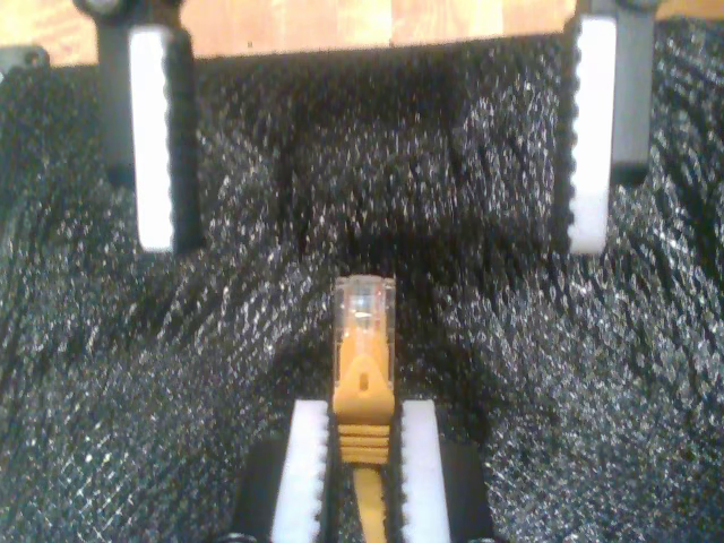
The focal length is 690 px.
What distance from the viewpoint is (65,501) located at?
16.38 inches

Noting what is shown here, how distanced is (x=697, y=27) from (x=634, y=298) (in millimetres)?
177

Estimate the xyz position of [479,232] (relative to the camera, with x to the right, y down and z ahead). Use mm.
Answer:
(67, -22, 422)

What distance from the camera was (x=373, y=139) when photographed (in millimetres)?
438

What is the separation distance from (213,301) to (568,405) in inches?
8.77

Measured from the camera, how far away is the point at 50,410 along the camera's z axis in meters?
0.428

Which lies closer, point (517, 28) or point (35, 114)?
point (35, 114)

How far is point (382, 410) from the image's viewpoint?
128 mm

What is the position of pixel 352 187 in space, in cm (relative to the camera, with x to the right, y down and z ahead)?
(-1.1, -5.2, 43.3)

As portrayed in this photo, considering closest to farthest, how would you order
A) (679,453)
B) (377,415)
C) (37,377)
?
(377,415) → (679,453) → (37,377)

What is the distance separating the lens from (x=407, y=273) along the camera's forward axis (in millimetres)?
422

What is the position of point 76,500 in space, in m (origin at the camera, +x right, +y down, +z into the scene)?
(-0.176, 0.139, 0.416)

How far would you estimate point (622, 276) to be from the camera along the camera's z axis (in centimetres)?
41.1

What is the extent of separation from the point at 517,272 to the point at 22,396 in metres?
0.315

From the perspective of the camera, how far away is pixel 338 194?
434mm

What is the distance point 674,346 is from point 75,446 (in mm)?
361

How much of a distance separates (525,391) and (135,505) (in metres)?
0.263

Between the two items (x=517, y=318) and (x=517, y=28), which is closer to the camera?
(x=517, y=318)

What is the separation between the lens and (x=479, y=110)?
433mm

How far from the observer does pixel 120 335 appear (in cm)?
43.3

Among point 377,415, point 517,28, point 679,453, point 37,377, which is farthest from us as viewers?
point 517,28

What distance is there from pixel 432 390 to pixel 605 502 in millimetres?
113
